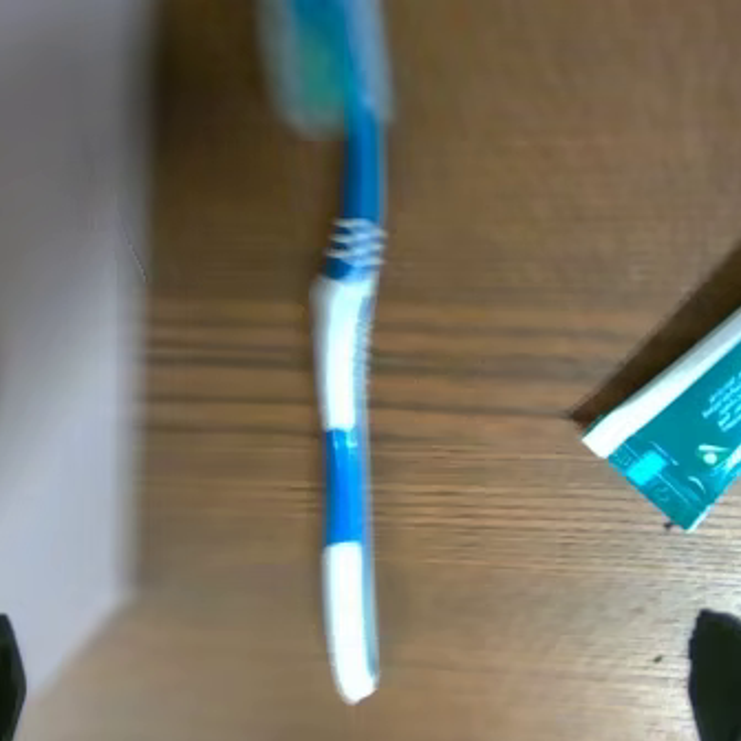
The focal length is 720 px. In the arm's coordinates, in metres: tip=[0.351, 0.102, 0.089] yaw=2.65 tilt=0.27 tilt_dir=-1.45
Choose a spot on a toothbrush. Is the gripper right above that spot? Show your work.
Toothbrush: pixel (327, 58)
Spot straight below the gripper: (397, 446)
Error right in the image: about -0.018 m
Error up in the image: about 0.096 m
Image right, in the arm's axes = (cos(yaw), sin(yaw)) = (cos(2.65), sin(2.65)) = (-0.882, 0.472)
Image up, in the arm's axes = (-sin(yaw), cos(yaw)) = (-0.472, -0.882)
Move = error right * image right + error up * image up = -0.018 * (-0.882, 0.472) + 0.096 * (-0.472, -0.882) = (-0.029, -0.093) m
New position = tip + move = (0.351, 0.102) + (-0.029, -0.093) = (0.322, 0.009) m
Distance to move = sqrt((-0.029)^2 + (-0.093)^2) = 0.097 m
Lined up (within 0.02 m)? 0.097 >= 0.02, so no
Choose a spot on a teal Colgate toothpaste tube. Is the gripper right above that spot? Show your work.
Teal Colgate toothpaste tube: pixel (689, 431)
Spot straight below the gripper: (397, 446)
Error right in the image: about 0.070 m
Error up in the image: about 0.010 m
Image right, in the arm's axes = (cos(yaw), sin(yaw)) = (cos(2.65), sin(2.65)) = (-0.882, 0.472)
Image up, in the arm's axes = (-sin(yaw), cos(yaw)) = (-0.472, -0.882)
Move = error right * image right + error up * image up = 0.070 * (-0.882, 0.472) + 0.010 * (-0.472, -0.882) = (-0.066, 0.024) m
New position = tip + move = (0.351, 0.102) + (-0.066, 0.024) = (0.285, 0.126) m
Distance to move = sqrt((-0.066)^2 + 0.024^2) = 0.070 m
Lined up (within 0.02 m)? 0.070 >= 0.02, so no
